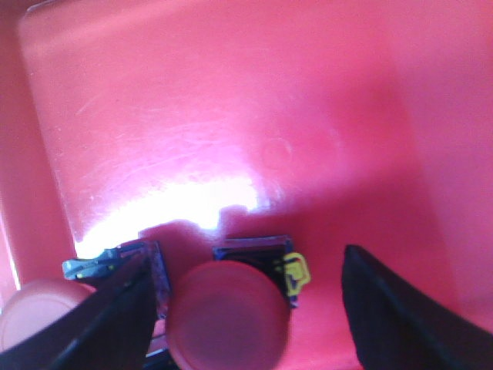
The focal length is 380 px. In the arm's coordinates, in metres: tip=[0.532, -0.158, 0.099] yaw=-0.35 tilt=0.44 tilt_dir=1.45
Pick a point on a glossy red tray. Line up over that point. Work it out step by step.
Glossy red tray: pixel (232, 116)
Going straight down, the gripper lands at: (253, 280)
Offset right in the image ≈ -0.016 m
Offset up in the image ≈ 0.067 m
Image right, in the arm's axes = (cos(yaw), sin(yaw)) = (cos(-0.35), sin(-0.35)) = (0.939, -0.343)
Image up, in the arm's axes = (-sin(yaw), cos(yaw)) = (0.343, 0.939)
Move = offset right × image right + offset up × image up = -0.016 × (0.939, -0.343) + 0.067 × (0.343, 0.939) = (0.008, 0.068) m
Goal = tip + move = (0.532, -0.158) + (0.008, 0.068) = (0.540, -0.090) m
Length of the move = √(0.008² + 0.068²) = 0.068 m
Lined up already (within 0.02 m)? 0.068 ≥ 0.02, so no
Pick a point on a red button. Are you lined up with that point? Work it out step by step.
Red button: pixel (226, 314)
Going straight down, the gripper lands at: (253, 280)
Offset right in the image ≈ -0.007 m
Offset up in the image ≈ -0.009 m
Image right, in the arm's axes = (cos(yaw), sin(yaw)) = (cos(-0.35), sin(-0.35)) = (0.939, -0.343)
Image up, in the arm's axes = (-sin(yaw), cos(yaw)) = (0.343, 0.939)
Move = offset right × image right + offset up × image up = -0.007 × (0.939, -0.343) + (-0.009) × (0.343, 0.939) = (-0.010, -0.006) m
Goal = tip + move = (0.532, -0.158) + (-0.010, -0.006) = (0.522, -0.164) m
Length of the move = √((-0.010)² + (-0.006)²) = 0.012 m
Lined up (within 0.02 m)? 0.012 < 0.02, so yes
